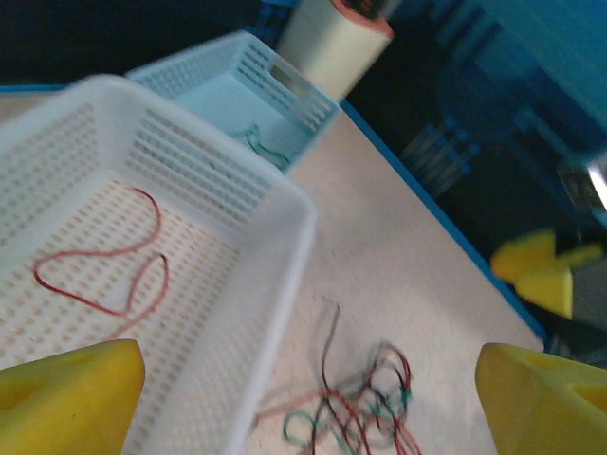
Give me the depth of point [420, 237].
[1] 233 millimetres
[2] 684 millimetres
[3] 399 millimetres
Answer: 2
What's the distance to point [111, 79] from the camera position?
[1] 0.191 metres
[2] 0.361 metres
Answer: 2
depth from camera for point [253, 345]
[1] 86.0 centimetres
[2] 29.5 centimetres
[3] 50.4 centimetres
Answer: 2
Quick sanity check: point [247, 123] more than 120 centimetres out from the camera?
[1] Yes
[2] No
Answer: 2
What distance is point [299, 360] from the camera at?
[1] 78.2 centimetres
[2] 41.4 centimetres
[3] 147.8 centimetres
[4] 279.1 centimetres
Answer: 2
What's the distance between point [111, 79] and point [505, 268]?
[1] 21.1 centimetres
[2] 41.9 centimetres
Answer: 2
